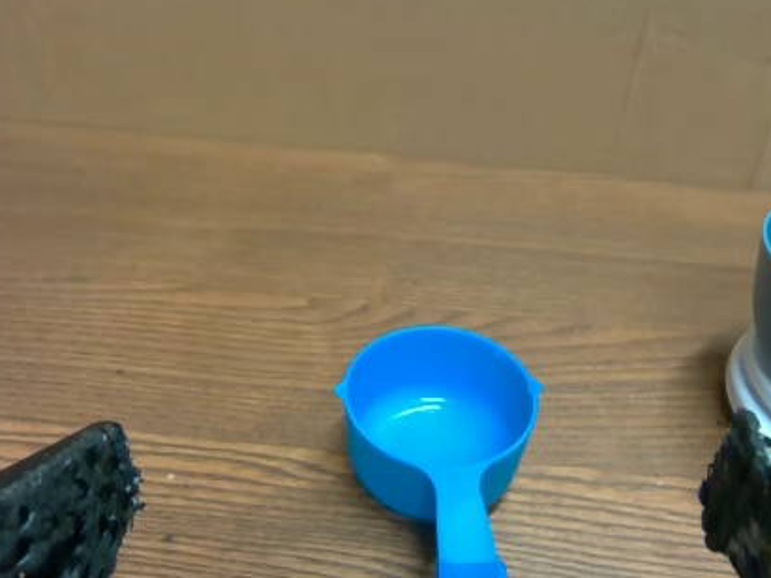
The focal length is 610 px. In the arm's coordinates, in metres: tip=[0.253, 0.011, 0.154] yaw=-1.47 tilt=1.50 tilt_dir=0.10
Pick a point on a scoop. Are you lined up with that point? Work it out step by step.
Scoop: pixel (438, 391)
Going straight down, the gripper lands: below the picture
Offset right in the picture ≈ 0.016 m
Offset up in the picture ≈ 0.167 m
Picture right, in the arm's axes = (cos(yaw), sin(yaw)) = (cos(-1.47), sin(-1.47)) = (0.101, -0.995)
Picture up, in the arm's axes = (-sin(yaw), cos(yaw)) = (0.995, 0.101)
Move = offset right × picture right + offset up × picture up = 0.016 × (0.101, -0.995) + 0.167 × (0.995, 0.101) = (0.168, 0.001) m
Goal = tip + move = (0.253, 0.011) + (0.168, 0.001) = (0.421, 0.012) m
Distance to move = √(0.168² + 0.001²) = 0.168 m
Lined up (within 0.02 m)? 0.168 ≥ 0.02, so no
